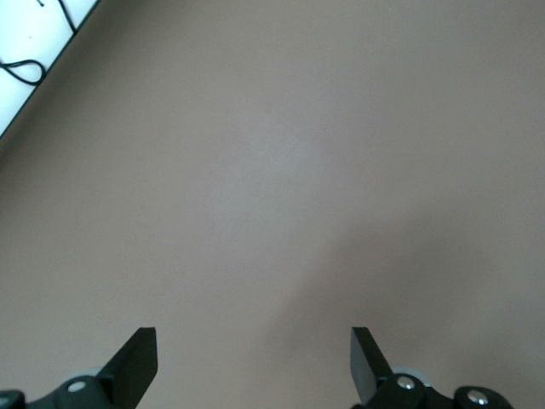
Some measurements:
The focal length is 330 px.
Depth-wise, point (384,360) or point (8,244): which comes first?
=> Of point (384,360) and point (8,244), nearest the camera position is point (384,360).
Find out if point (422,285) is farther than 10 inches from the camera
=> Yes
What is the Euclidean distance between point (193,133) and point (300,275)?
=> distance from point (193,133) to point (300,275) is roughly 10.3 inches
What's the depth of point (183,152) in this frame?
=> The camera is separated from point (183,152) by 19.4 inches.
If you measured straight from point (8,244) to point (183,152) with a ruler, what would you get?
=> The vector from point (8,244) to point (183,152) has a length of 12.7 inches.
